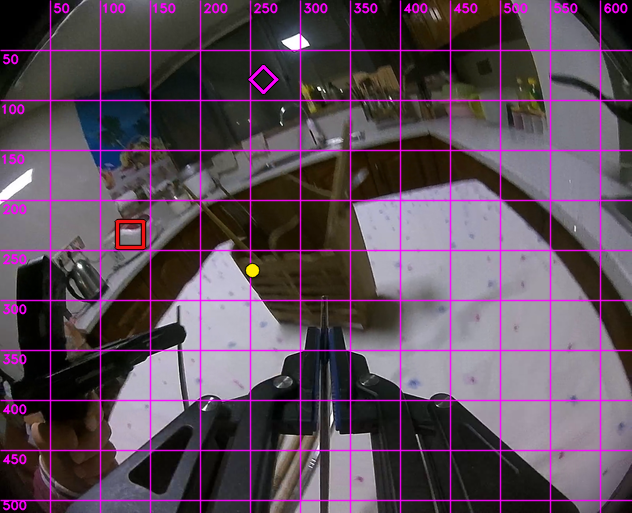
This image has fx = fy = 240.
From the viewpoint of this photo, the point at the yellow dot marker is 0.3 m away.
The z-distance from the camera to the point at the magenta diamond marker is 1.5 m.
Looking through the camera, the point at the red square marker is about 1.0 m away.
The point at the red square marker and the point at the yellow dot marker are 1.2 m apart.
